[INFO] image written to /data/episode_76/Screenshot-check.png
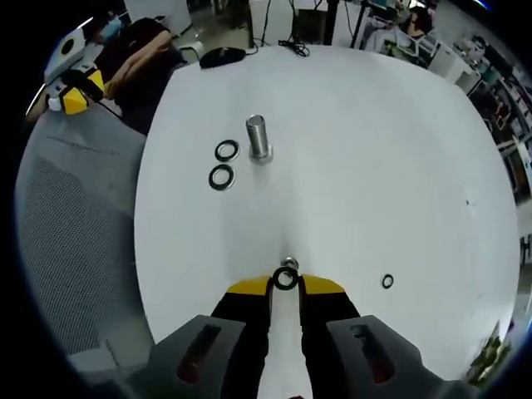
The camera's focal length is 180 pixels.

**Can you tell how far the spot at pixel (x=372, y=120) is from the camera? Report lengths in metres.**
0.244

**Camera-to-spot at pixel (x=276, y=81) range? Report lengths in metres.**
0.276

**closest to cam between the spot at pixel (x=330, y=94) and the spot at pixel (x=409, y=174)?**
spot at pixel (x=409, y=174)

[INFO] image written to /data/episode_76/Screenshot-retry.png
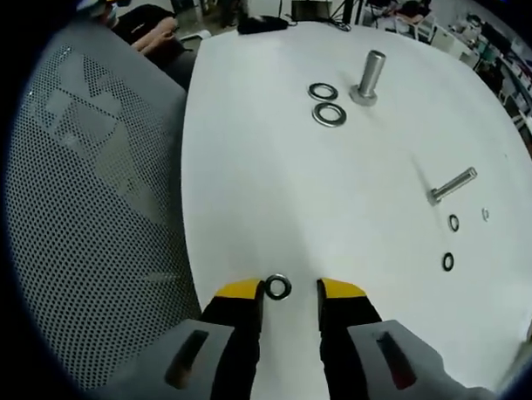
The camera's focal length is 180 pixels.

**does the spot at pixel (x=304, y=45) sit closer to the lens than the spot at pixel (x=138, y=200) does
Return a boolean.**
False

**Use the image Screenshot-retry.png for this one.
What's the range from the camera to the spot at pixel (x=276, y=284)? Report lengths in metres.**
0.125

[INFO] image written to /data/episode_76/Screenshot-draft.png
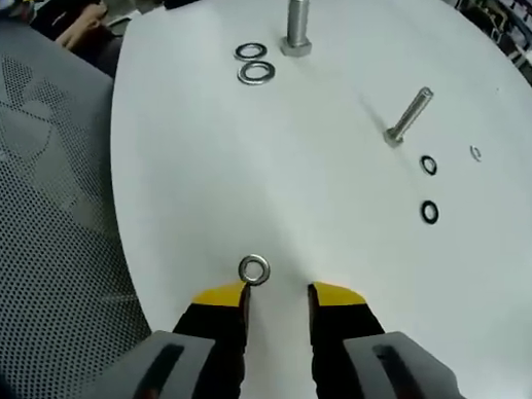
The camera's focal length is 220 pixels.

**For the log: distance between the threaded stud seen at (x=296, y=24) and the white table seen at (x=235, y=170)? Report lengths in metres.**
0.155

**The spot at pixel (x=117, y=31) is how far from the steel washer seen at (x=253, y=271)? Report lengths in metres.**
1.138

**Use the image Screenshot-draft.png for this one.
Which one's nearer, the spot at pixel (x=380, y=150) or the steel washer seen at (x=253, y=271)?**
steel washer seen at (x=253, y=271)

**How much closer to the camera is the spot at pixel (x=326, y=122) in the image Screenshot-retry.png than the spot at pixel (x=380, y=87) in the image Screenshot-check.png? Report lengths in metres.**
0.114

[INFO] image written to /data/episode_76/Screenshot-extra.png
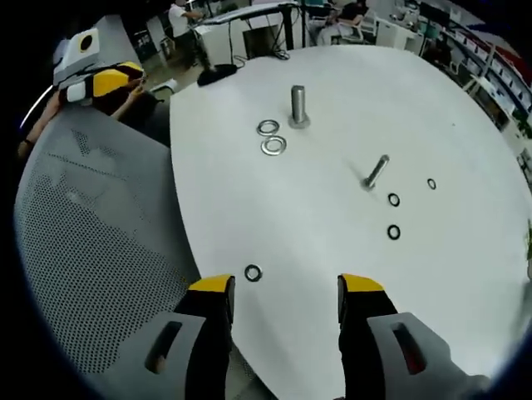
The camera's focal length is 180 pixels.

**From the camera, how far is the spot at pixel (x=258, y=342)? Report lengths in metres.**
0.142

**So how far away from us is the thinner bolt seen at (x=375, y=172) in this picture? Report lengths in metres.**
0.173

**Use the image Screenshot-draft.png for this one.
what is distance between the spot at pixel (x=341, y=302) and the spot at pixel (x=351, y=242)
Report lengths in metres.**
0.056

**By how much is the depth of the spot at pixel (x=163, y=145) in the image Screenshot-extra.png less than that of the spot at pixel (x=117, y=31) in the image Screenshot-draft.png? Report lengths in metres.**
0.316

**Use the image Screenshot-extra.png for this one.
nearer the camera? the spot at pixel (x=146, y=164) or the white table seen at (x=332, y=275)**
white table seen at (x=332, y=275)

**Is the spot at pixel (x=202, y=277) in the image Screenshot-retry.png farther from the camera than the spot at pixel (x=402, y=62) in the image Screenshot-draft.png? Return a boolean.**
False

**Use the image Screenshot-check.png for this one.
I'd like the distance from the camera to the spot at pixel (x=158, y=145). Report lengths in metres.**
0.243

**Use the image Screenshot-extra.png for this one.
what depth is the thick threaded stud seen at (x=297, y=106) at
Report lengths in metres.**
0.218

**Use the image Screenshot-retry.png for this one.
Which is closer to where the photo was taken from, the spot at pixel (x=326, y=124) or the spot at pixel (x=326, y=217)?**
spot at pixel (x=326, y=217)

